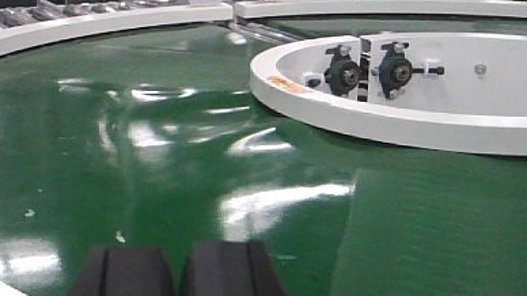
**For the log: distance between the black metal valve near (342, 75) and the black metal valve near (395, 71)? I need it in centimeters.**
11.3

